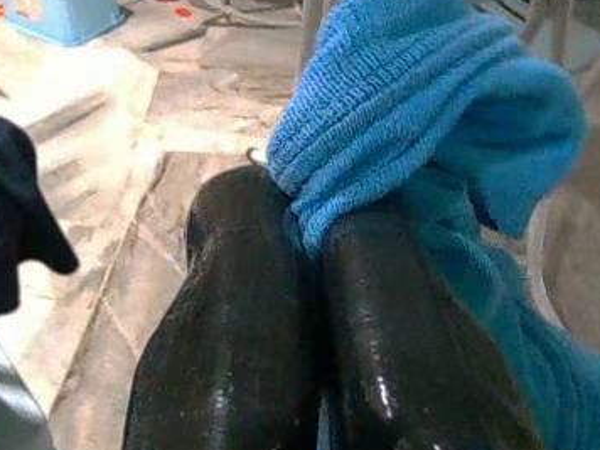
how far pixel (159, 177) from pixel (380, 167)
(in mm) Best guess: 1353 mm.
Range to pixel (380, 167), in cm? Its depth is about 8.5 cm.
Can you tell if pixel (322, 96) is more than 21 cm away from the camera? no
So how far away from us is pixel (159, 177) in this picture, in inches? Estimated at 55.2 in.
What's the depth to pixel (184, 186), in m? It's about 1.388 m away.
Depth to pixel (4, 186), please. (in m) I'd say 0.417 m.
